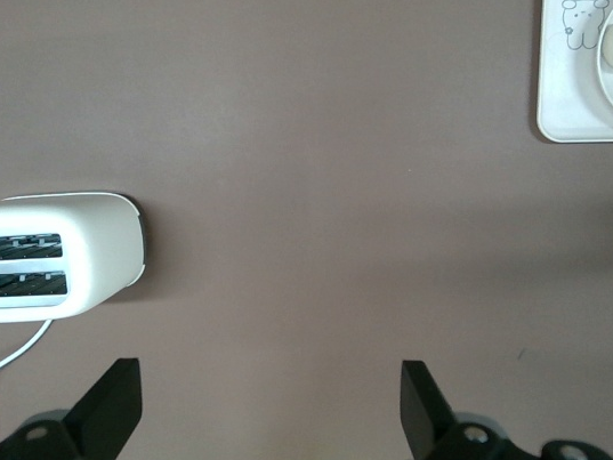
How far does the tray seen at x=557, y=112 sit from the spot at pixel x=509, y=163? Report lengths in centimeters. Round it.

About 9 cm, straight-line.

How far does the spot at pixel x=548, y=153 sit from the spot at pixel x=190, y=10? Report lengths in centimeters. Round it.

About 52 cm, straight-line.

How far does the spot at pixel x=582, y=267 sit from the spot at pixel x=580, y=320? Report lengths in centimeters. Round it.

About 8 cm, straight-line.

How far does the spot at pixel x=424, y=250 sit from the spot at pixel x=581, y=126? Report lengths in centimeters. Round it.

About 27 cm, straight-line.

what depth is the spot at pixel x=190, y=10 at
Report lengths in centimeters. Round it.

It's about 58 cm away.

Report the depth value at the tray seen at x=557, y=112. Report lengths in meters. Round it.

It's about 0.59 m away.

